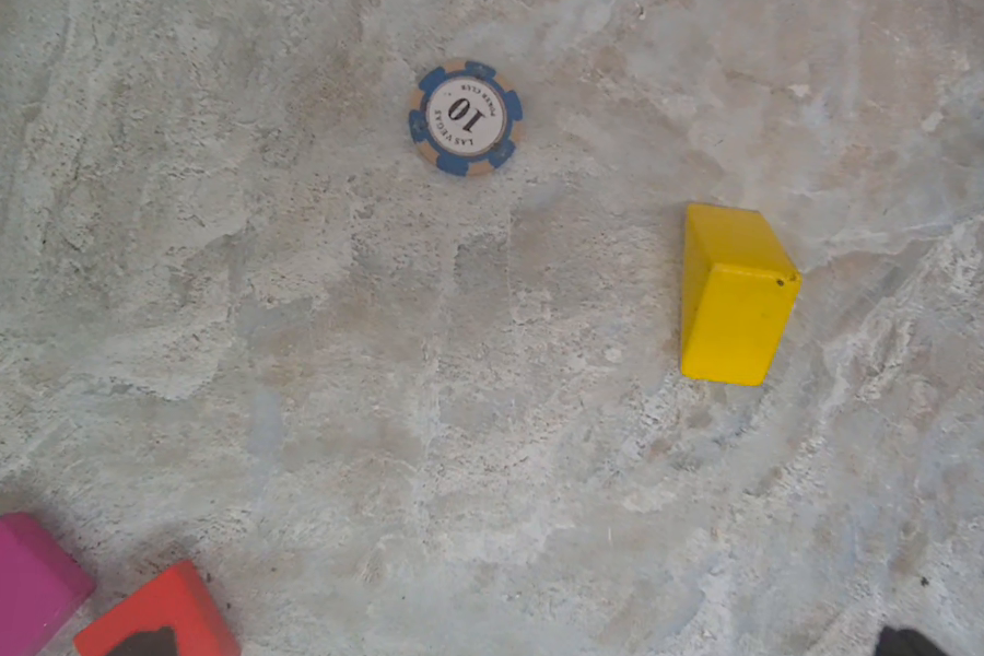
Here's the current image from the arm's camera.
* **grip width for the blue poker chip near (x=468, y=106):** 3.9 centimetres.
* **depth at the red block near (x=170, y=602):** 19.9 centimetres.
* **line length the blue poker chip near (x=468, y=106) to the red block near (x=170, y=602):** 16.6 centimetres.
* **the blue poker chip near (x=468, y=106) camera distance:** 25.8 centimetres.
